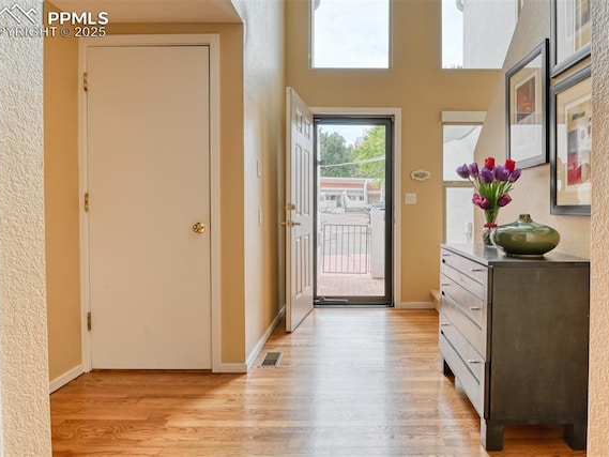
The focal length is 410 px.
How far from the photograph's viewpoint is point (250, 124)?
2766 mm

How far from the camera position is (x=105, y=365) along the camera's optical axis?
2667 millimetres

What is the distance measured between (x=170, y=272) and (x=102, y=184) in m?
0.69

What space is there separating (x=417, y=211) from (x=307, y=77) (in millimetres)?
1809

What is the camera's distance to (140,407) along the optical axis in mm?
2171

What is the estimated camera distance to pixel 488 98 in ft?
13.8

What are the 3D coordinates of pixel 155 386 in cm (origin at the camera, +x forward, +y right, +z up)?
(242, -86, -92)

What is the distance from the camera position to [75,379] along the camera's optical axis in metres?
2.55

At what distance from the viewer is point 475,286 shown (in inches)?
72.8

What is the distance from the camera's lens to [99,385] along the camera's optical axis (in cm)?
245

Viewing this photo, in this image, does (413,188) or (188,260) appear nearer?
(188,260)

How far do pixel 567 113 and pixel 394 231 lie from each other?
2.45 m

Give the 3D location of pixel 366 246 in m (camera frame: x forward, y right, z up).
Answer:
(5.26, 0.80, -0.23)

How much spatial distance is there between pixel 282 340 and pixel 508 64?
2.52 m

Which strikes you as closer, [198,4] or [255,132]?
[198,4]

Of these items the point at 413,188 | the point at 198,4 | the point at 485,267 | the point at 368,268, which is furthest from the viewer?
the point at 368,268

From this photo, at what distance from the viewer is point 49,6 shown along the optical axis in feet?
7.42

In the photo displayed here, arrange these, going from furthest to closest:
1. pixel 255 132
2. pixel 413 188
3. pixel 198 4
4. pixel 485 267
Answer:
pixel 413 188, pixel 255 132, pixel 198 4, pixel 485 267

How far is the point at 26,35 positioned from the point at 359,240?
4.62 meters

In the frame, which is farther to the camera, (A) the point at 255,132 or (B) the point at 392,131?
(B) the point at 392,131

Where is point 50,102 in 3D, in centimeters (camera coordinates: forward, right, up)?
(236, -143, 71)

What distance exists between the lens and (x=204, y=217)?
259cm

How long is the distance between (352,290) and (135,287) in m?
2.66
